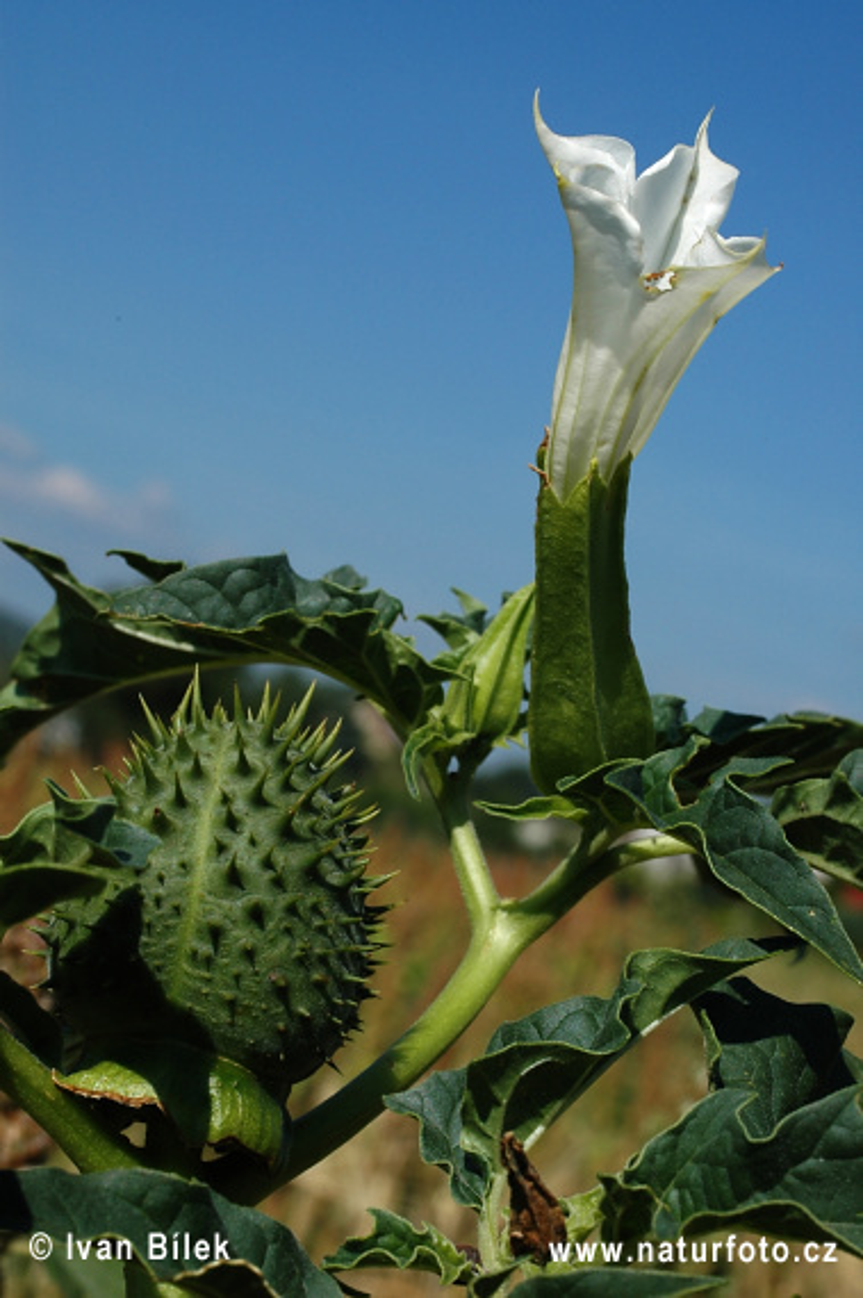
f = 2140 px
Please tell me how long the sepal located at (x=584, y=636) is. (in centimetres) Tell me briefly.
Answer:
Around 3.8 cm long.
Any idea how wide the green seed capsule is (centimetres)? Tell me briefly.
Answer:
About 3.8 cm.
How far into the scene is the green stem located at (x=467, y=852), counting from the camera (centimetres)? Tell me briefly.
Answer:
About 29.1 cm.
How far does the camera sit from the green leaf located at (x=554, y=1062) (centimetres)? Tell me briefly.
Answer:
25.1 cm.
